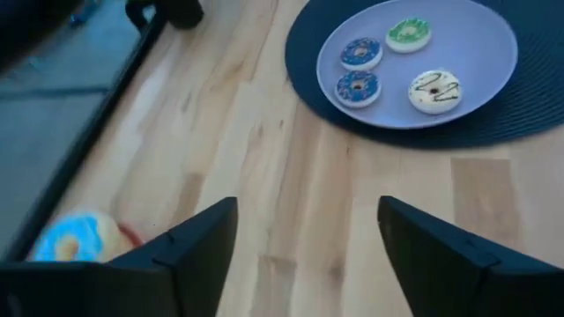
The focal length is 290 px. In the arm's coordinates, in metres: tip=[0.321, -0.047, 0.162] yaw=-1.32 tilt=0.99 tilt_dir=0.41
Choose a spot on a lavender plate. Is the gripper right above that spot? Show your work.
Lavender plate: at (485, 44)
Where the gripper would land: (343, 294)
Error right in the picture: about 0.179 m
Error up in the picture: about 0.227 m
Picture right, in the arm's axes = (cos(yaw), sin(yaw)) = (cos(-1.32), sin(-1.32)) = (0.248, -0.969)
Picture up, in the arm's axes = (-sin(yaw), cos(yaw)) = (0.969, 0.248)
Move = error right * picture right + error up * picture up = 0.179 * (0.248, -0.969) + 0.227 * (0.969, 0.248) = (0.264, -0.117) m
Target = tip + move = (0.321, -0.047) + (0.264, -0.117) = (0.585, -0.164) m
Length of the move = sqrt(0.264^2 + (-0.117)^2) = 0.289 m
Lined up (within 0.02 m)? 0.289 >= 0.02, so no
